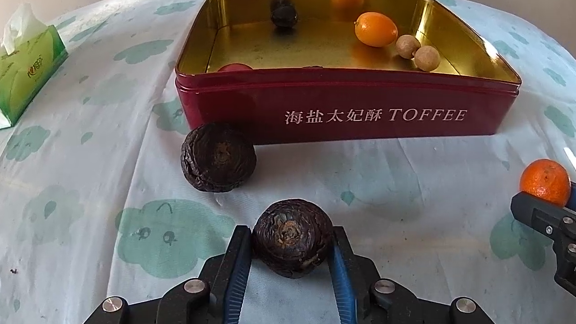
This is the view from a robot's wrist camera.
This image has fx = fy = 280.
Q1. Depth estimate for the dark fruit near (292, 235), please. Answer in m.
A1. approximately 0.11 m

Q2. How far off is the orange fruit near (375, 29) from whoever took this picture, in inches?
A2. approximately 9 in

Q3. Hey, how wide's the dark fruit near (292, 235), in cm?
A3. approximately 3 cm

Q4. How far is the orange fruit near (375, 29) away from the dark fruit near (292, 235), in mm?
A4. approximately 206 mm

